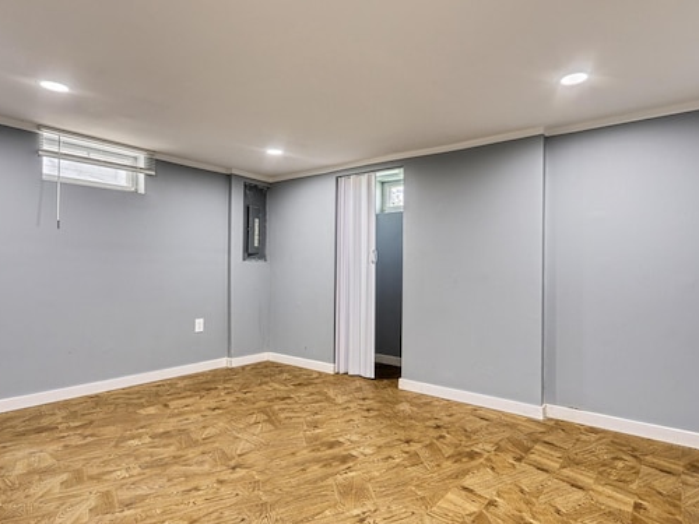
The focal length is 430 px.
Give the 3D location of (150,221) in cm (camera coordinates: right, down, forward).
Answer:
(-194, -39, 425)

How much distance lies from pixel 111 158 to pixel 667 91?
14.1 feet

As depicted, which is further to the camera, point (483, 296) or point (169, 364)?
point (169, 364)

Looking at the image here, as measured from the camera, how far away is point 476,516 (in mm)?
1907

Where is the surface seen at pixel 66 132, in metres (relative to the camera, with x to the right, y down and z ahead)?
(-2.32, -1.07, 3.60)

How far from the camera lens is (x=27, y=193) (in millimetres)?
3458

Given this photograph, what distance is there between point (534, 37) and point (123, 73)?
2.21 m

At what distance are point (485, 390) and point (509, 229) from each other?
133 cm

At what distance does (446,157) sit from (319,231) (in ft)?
5.51

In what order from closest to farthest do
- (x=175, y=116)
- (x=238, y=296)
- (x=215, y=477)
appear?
(x=215, y=477)
(x=175, y=116)
(x=238, y=296)

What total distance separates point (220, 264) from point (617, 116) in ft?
12.9

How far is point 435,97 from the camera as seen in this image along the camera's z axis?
9.01ft

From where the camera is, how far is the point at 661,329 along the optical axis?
2813 mm

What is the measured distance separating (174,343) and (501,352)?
3.15m

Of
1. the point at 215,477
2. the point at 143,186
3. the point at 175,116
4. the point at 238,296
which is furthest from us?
the point at 238,296

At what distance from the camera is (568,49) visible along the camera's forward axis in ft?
6.97

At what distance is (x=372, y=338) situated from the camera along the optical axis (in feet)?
14.5

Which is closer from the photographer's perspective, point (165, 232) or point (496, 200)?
point (496, 200)

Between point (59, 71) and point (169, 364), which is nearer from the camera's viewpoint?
point (59, 71)

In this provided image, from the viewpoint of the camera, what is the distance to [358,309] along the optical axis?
4.47 meters

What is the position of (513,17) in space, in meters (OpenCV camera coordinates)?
(0.71, -1.06, 1.86)

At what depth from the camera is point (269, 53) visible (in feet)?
7.32

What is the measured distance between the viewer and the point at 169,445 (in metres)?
2.72
